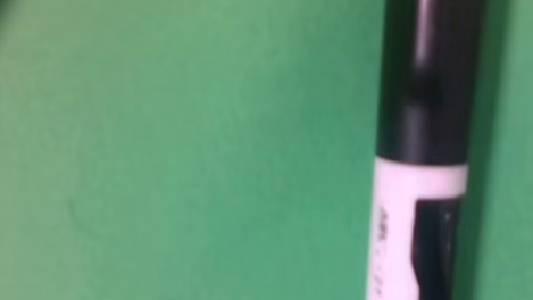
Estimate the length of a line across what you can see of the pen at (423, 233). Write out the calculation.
True size ≈ 1.4 cm
Endpoints: (371, 230), (454, 236)
Apparent size = √((454 − 371)² + (236 − 230)²) = 83 px
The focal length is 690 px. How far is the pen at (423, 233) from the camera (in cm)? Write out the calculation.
Distance from the camera = focal length × true size / apparent size = 690 × 1.4 / 83 = 11.6 cm
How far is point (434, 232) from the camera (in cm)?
11.2
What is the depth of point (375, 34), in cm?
12.1
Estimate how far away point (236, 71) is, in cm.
12.2
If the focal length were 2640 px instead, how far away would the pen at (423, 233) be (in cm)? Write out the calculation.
Distance from the camera = focal length × true size / apparent size = 2640 × 1.4 / 83 = 44.5 cm
